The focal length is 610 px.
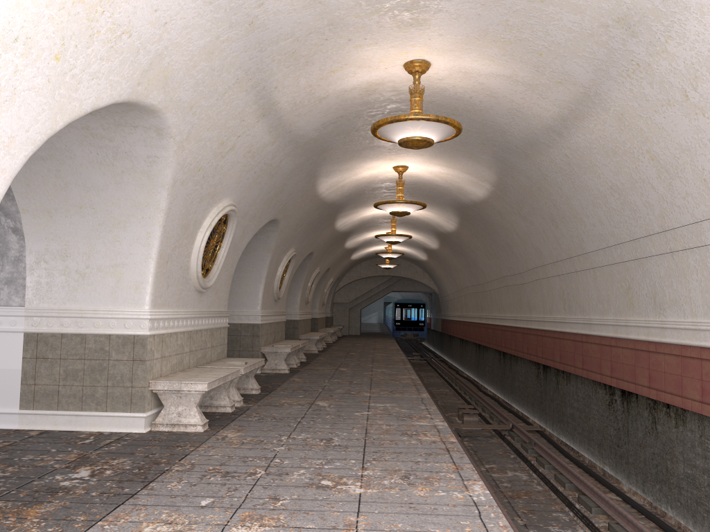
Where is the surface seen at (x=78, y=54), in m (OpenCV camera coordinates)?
(-1.68, -1.29, 3.73)

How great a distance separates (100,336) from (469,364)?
57.6 feet

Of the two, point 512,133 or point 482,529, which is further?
point 512,133

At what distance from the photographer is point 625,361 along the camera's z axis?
8.09 m

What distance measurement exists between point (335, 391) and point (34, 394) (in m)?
4.51

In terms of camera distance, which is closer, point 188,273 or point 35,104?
point 35,104

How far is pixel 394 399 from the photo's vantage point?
886 cm

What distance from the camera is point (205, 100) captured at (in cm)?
552

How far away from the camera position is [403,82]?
24.1 feet

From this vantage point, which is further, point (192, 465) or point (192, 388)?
point (192, 388)

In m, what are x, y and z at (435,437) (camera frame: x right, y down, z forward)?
(0.81, 1.73, 6.20)

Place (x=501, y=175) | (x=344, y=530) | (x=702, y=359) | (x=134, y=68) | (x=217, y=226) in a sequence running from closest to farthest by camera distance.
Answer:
(x=344, y=530), (x=134, y=68), (x=702, y=359), (x=217, y=226), (x=501, y=175)

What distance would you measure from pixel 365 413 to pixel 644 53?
4.92m

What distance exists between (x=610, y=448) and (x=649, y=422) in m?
1.42

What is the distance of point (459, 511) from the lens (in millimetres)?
3898

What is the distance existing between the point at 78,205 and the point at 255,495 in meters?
3.59

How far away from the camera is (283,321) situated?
15171mm

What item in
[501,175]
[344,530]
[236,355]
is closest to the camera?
[344,530]

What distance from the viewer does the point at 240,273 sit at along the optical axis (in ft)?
40.1

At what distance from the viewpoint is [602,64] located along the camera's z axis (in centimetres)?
560

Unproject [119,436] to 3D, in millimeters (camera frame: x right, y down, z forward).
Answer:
(-2285, 1653, 5969)

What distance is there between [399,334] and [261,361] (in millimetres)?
29302

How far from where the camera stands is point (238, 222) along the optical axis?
28.9 feet
